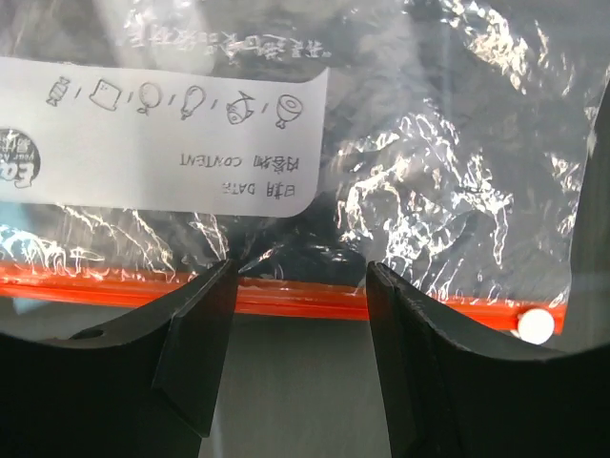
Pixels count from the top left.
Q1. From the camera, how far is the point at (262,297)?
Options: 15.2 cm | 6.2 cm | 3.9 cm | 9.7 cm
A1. 15.2 cm

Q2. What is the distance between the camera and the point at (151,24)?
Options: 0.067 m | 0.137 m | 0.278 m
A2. 0.137 m

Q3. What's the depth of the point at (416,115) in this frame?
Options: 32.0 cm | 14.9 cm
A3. 14.9 cm

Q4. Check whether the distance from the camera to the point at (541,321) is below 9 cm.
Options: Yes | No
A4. No

